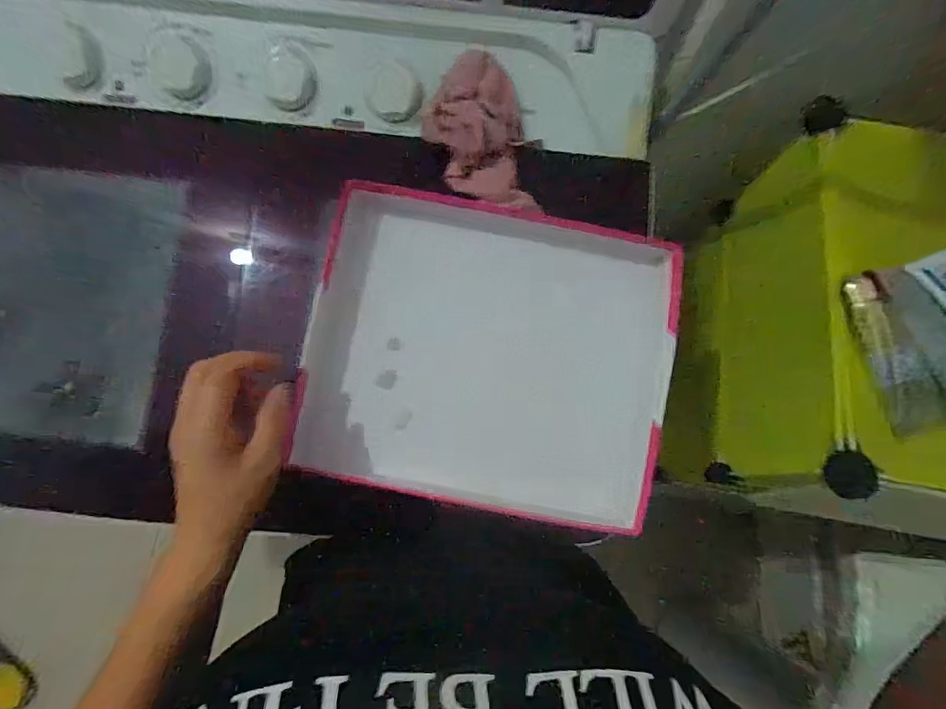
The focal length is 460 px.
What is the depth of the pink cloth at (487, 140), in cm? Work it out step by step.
Edges: (468, 49), (499, 204)
True size ≈ 14.7 cm
Size in the image = √((499 − 468)² + (204 − 49)²) = 158 px
Depth = focal length × true size ÷ size in the image = 460 × 14.7 ÷ 158 = 42.8 cm
